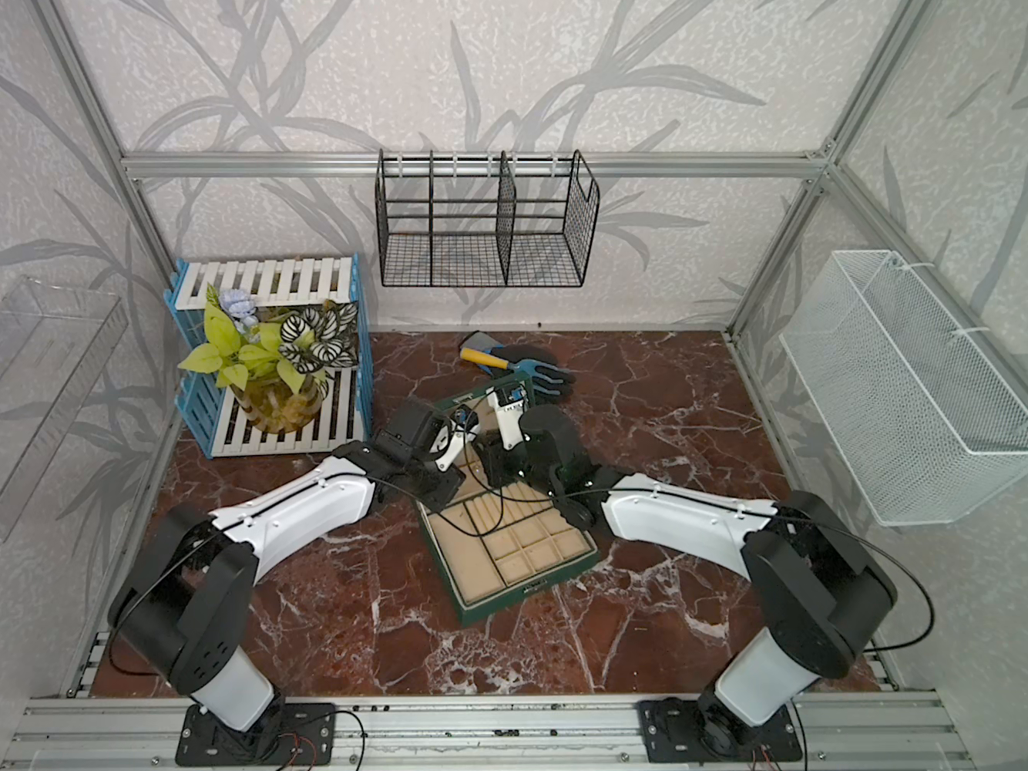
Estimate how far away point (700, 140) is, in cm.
95.9
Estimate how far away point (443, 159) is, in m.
0.939
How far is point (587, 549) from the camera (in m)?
0.862
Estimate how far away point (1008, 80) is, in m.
0.684
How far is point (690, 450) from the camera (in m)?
1.041
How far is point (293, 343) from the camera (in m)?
0.850
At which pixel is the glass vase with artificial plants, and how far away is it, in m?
(276, 364), 0.851 m
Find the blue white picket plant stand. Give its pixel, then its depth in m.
(213, 412), 1.058 m
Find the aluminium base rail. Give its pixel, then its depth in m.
(399, 767), 0.734 m
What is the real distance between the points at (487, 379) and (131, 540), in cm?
70.2
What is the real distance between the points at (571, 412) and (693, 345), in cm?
33.9
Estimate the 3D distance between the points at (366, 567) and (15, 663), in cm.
47.6
